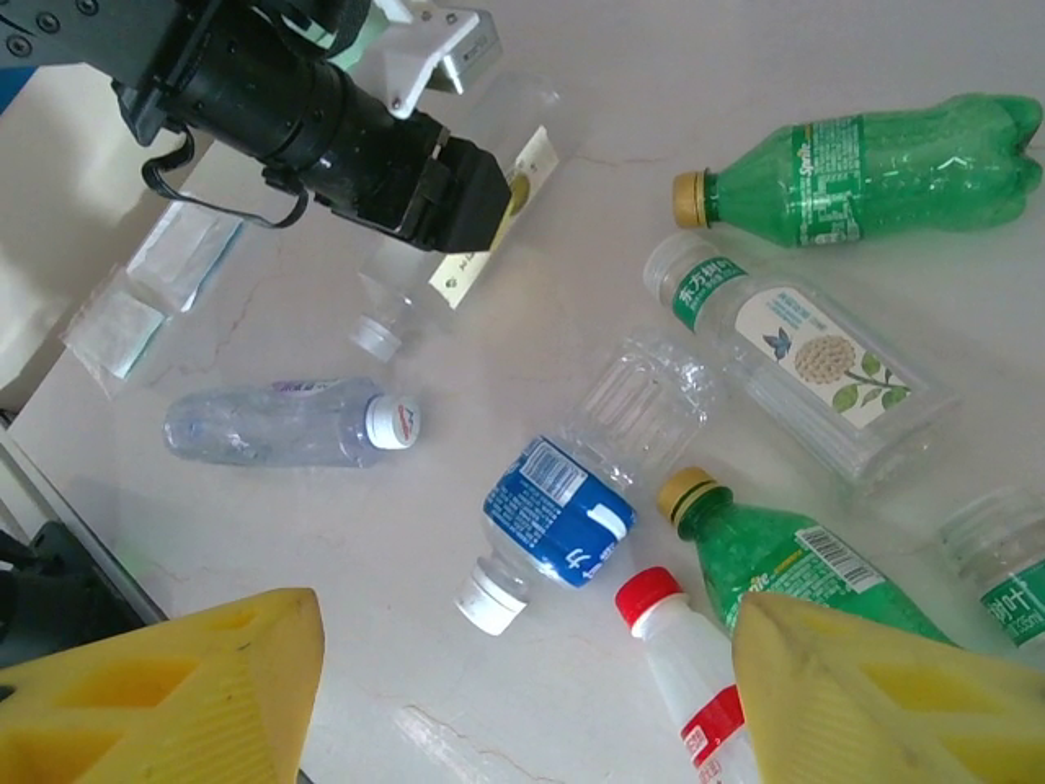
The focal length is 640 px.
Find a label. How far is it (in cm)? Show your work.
Position in the image: (778, 319)
Endpoints: (751, 298), (886, 409)
Span in the image = √((886 - 751)² + (409 - 298)²) = 175 px
Physical span ≈ 7.5 cm
Depth = focal length × physical span / span in the image = 640 × 7.5 / 175 = 27.4 cm
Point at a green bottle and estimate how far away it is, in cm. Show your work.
Position in the image: (944, 167)
Endpoints: (853, 115), (865, 236)
Span in the image = √((865 - 853)² + (236 - 115)²) = 122 px
Physical span ≈ 5.6 cm
Depth = focal length × physical span / span in the image = 640 × 5.6 / 122 = 29.4 cm
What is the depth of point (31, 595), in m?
0.40
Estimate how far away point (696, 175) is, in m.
0.34
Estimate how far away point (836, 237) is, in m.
0.32
